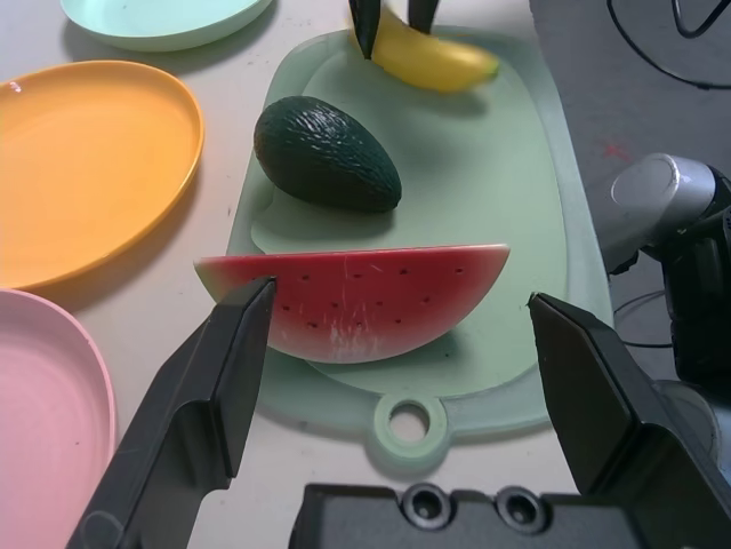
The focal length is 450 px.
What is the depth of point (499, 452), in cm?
18.5
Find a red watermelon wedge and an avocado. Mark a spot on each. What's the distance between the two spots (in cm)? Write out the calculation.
Red watermelon wedge: at (367, 305), depth ~ 17.7 cm
Avocado: at (315, 151), depth ~ 22.0 cm
Difference across the image ~ 7.6 cm
Depth difference = 22.0 - 17.7 = 4.3 cm
Total distance = sqrt(difference across the image**2 + depth difference**2) = sqrt(7.6**2 + 4.3**2) = 8.7 cm
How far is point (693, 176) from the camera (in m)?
0.437
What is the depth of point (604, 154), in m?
1.267
